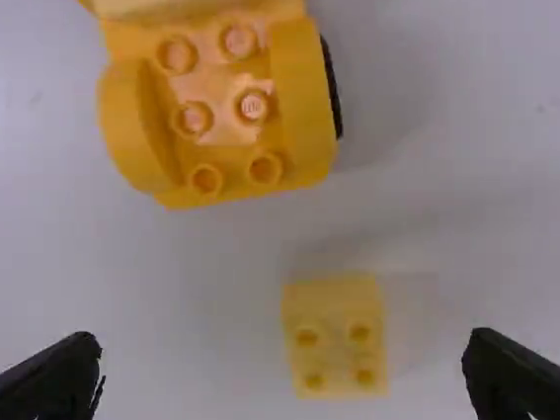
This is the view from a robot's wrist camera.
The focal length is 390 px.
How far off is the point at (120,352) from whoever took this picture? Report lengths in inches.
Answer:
Estimated at 5.9 in.
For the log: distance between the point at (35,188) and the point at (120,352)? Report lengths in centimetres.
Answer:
I get 6.9 cm.
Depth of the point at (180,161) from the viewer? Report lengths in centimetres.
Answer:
That's 9.8 cm.
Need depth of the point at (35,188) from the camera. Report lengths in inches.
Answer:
Maybe 5.0 in.
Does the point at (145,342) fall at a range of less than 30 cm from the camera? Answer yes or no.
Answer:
yes
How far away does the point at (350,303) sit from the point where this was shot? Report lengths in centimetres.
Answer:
11.9 cm or so.
